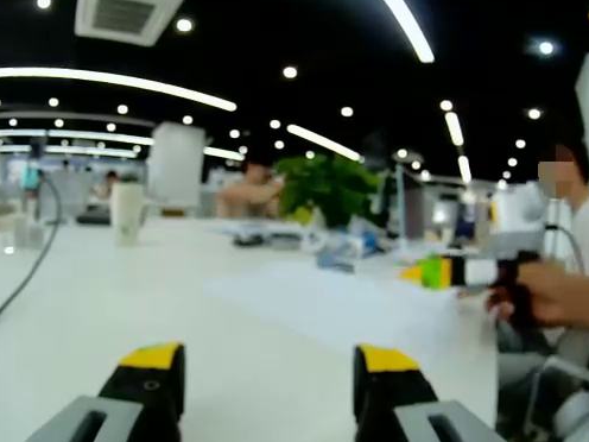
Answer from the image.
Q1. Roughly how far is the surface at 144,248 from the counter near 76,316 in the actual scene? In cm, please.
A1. I'd say 32.3 centimetres.

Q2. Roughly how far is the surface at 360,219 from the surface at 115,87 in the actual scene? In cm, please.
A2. I'd say 524.2 centimetres.

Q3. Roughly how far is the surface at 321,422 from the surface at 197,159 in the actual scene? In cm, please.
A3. I'd say 548.3 centimetres.

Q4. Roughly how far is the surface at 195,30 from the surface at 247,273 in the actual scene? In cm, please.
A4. I'd say 327.5 centimetres.

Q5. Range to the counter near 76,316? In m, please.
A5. I'd estimate 0.157 metres.

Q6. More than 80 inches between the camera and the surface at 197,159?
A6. Yes

